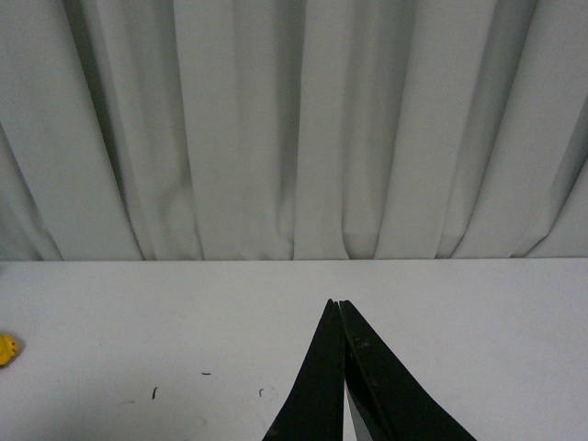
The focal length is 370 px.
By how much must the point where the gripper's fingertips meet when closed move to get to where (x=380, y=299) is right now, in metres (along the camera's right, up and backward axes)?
(0.115, -0.084, -0.418)

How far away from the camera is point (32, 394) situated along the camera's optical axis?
390 millimetres

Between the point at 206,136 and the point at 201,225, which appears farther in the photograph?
the point at 201,225

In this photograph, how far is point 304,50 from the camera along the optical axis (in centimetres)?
40.3

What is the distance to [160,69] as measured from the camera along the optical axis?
43.6cm

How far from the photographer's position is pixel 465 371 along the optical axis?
0.411m

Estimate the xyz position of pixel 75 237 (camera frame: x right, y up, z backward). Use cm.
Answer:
(-34.7, -2.0, -57.6)

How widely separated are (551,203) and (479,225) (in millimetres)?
107

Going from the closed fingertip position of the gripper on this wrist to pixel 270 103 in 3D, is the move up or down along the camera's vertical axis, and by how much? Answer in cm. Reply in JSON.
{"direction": "up", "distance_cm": 17.2}

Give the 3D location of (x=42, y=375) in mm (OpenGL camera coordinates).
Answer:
(-286, -171, -412)

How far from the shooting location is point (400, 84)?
453 mm

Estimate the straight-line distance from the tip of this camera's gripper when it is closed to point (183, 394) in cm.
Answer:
35.1

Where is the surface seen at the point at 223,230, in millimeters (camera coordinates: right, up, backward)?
(-108, -8, -559)

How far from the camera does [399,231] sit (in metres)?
0.560

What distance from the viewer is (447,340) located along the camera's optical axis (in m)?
0.452

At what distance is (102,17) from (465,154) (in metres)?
0.471

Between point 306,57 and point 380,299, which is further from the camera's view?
point 380,299

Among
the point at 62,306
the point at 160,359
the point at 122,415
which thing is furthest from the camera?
the point at 62,306

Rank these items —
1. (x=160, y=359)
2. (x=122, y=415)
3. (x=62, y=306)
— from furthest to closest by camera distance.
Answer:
1. (x=62, y=306)
2. (x=160, y=359)
3. (x=122, y=415)

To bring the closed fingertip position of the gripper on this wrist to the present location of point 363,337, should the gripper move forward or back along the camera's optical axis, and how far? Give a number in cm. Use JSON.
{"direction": "back", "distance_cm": 2.1}

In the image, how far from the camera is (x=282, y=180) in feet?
1.703

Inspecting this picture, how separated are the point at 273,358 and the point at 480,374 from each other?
0.234 metres

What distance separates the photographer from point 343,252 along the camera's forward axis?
1.935 feet

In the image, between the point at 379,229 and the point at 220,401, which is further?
the point at 379,229

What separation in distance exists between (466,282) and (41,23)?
0.639 meters

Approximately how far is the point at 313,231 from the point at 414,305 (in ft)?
0.588

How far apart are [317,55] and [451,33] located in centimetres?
14.8
